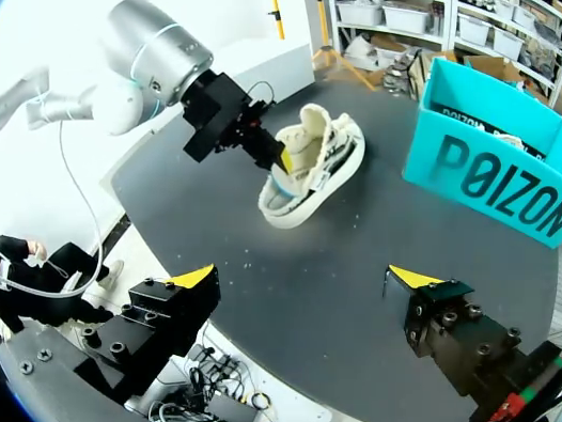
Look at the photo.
Input: dist the spot at column 422, row 188 to the open teal cardboard shoebox at column 464, row 146 (millimetres)? Format: JSON
Output: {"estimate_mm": 125}
Input: Which is nearer to the camera, would you say: the open teal cardboard shoebox at column 464, row 146 or the spot at column 212, row 343? Format: JSON
Output: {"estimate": "open teal cardboard shoebox at column 464, row 146"}
Input: How far does the camera sit from the spot at column 165, row 300 (millimetres)? Format: JSON
Output: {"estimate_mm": 69}
Input: For the spot at column 321, row 218 and the spot at column 208, row 32, whose distance to the camera is larger? Format: JSON
Output: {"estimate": "spot at column 208, row 32"}
Input: Estimate the distance that separates the spot at column 432, row 67 and the spot at column 208, row 32. (in millimetres) Format: JSON
Output: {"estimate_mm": 1684}
